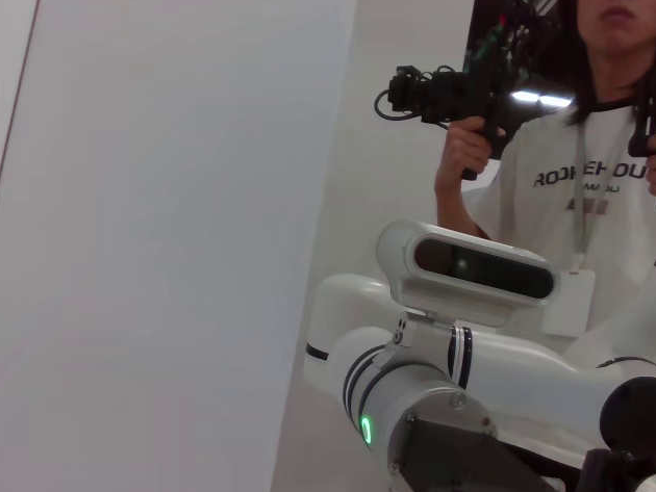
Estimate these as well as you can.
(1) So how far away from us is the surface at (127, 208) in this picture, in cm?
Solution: 76.0
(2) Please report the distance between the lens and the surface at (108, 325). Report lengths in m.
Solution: 0.748
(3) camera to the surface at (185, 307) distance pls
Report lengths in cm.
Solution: 76.5
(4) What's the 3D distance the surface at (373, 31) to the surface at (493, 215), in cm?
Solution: 56.8
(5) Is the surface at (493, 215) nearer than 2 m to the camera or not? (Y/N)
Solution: Y
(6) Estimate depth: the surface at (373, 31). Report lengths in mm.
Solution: 1493
